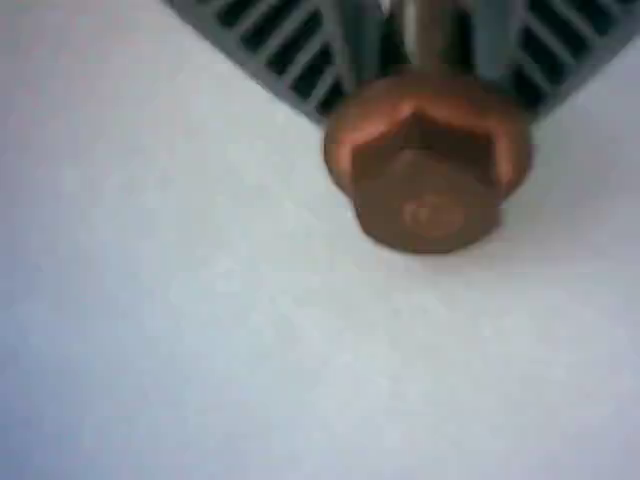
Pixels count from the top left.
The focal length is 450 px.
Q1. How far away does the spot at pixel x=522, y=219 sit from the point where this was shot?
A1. 11.3 cm

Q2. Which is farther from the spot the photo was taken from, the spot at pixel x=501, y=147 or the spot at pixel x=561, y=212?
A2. the spot at pixel x=561, y=212

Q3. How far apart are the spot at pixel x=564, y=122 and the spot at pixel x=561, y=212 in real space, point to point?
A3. 2.5 cm

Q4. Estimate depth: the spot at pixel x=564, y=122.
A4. 9.9 cm

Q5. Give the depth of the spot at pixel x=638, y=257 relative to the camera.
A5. 12.6 cm

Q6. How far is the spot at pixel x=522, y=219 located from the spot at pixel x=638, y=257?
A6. 4.2 cm

